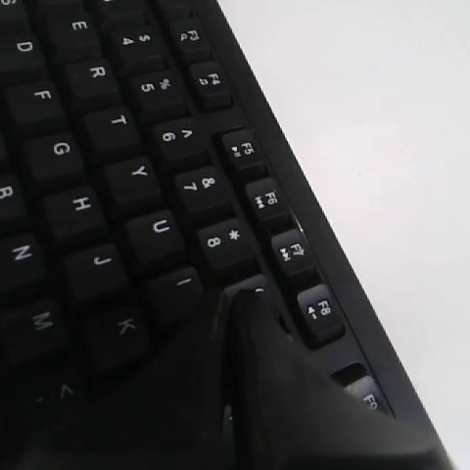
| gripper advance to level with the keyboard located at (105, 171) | 39 millimetres |
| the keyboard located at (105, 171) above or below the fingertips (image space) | Above |
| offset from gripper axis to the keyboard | Left: 36 millimetres, then up: 35 millimetres |
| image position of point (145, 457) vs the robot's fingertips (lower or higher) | Lower |
